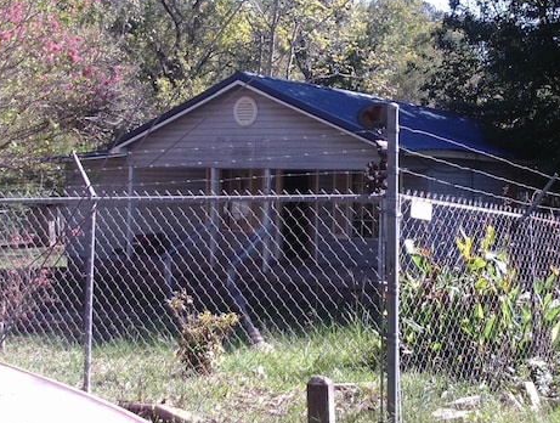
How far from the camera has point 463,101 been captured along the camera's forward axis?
20.1 meters

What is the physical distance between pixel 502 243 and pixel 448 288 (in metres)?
0.75

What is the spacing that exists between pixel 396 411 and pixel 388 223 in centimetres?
98

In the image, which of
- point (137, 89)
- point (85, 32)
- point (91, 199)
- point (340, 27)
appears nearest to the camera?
point (91, 199)

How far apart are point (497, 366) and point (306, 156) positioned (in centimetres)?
1005

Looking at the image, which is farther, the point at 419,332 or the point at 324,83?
the point at 324,83

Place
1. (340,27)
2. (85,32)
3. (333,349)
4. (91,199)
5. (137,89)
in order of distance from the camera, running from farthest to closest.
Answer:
(340,27) → (137,89) → (85,32) → (333,349) → (91,199)

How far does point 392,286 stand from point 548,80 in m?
14.9

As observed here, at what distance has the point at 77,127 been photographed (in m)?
16.0

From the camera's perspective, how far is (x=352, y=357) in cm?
690

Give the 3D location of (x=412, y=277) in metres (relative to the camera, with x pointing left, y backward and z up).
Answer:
(-0.99, -6.06, -0.49)

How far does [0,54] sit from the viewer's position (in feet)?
35.1

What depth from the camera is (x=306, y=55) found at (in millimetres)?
32020

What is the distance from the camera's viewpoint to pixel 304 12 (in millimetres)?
29430

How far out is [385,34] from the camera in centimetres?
3651

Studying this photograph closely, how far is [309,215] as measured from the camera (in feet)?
56.8

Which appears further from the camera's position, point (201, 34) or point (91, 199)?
point (201, 34)

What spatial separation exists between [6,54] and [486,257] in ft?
24.6

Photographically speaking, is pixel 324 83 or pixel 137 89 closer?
pixel 137 89

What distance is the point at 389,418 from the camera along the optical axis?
14.0ft

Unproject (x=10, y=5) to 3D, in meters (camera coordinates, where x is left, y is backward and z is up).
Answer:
(3.48, -10.70, 2.66)

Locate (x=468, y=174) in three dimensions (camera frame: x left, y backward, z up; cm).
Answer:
(-378, -1623, 74)

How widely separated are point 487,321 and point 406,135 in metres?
9.34
